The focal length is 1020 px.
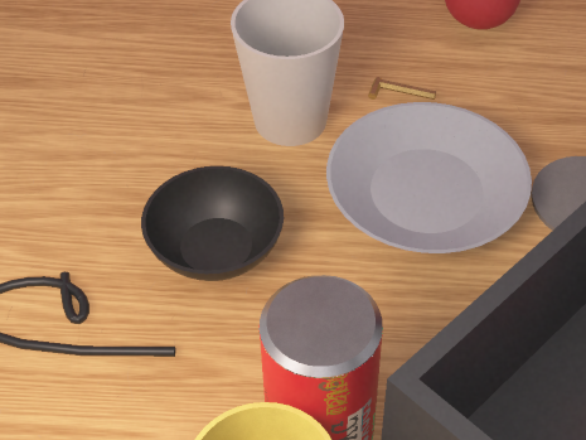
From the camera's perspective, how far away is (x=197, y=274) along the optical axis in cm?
67.4

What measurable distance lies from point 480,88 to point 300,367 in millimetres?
391

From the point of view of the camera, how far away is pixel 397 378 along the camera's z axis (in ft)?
1.699

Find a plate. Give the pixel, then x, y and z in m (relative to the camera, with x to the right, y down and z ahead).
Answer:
[429, 177], at (0.103, -0.032, 0.765)

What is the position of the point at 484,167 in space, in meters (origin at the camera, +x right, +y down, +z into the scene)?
(0.145, -0.040, 0.766)

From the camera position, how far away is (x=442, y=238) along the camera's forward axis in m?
0.719

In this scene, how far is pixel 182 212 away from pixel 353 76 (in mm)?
204

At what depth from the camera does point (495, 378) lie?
62.8 centimetres

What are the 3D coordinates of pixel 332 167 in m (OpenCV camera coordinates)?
(0.029, -0.039, 0.749)

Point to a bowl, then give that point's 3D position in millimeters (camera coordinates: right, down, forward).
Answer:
(212,222), at (-58, 2, 740)

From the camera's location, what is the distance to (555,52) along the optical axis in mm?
861

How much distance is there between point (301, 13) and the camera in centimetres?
77.3

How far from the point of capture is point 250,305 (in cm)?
69.7

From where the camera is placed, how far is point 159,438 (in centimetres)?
63.3
